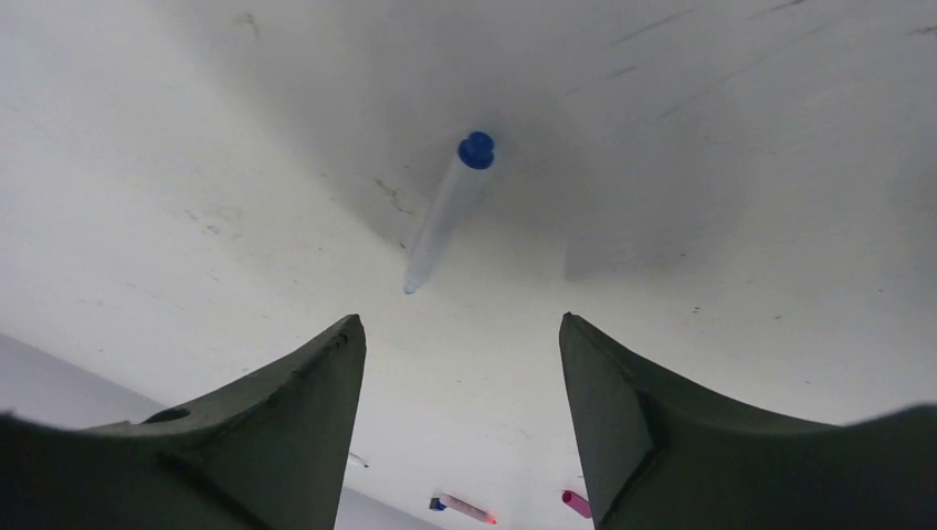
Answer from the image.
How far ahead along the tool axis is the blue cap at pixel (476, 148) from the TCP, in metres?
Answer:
about 0.020 metres
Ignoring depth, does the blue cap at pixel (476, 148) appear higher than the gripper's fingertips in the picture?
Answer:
yes
